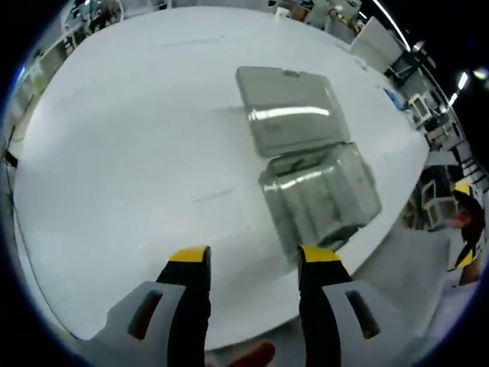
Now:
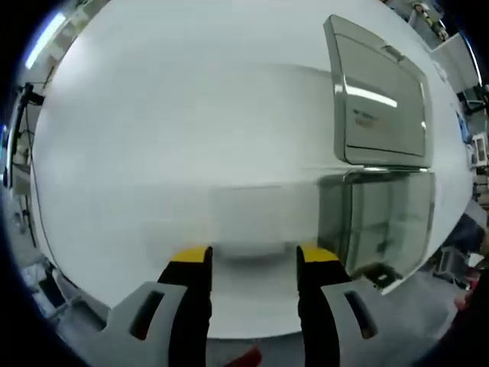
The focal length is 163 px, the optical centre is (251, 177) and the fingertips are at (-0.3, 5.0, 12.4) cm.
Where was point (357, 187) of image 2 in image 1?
[291, 175]
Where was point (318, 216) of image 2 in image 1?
[267, 205]
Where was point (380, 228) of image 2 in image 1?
[327, 201]
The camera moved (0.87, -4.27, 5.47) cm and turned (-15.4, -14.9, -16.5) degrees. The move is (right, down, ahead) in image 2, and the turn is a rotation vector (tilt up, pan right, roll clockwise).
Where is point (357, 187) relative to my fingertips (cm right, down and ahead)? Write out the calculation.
Match in image 1: (291, 175)
Lens distortion: noticeable, but triangulation still works here
With the camera's turn undone = (291, 175) rotated by (15.4, 14.9, 16.5) degrees = (348, 148)
Disparity in y = 148 - 187 = -39 px
Pixels from centre = 148 - 177 = -29 px
Depth = (focal length * move down - pixels from centre * move ahead) / disparity = (163 * (-4.27) - (-29) * 5.47) / (-39) = (-696.01 - (-158.63)) / (-39) = -537.38 / (-39) = 13.8 cm
Right of the camera: about 10.7 cm
Down from the camera: about 1.0 cm
Offset = (right, down, depth) - fingertips = (10.7, 1.0, 13.8) - (-0.3, 5.0, 12.4) = (11.0, -4.0, 1.4) cm
Is that point where the fingertips would close? no
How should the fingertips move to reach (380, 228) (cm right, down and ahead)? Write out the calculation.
Match in image 1: (327, 201)
Lens distortion: too large to triangulate
Estimated depth: about 13.7 cm
Right of the camera: about 15.0 cm
Down from the camera: about 6.0 cm
Offset = (right, down, depth) - fingertips = (15.0, 6.0, 13.7) - (-0.3, 5.0, 12.4) = (15.3, 1.0, 1.3) cm
Is that point where the fingertips would close? no
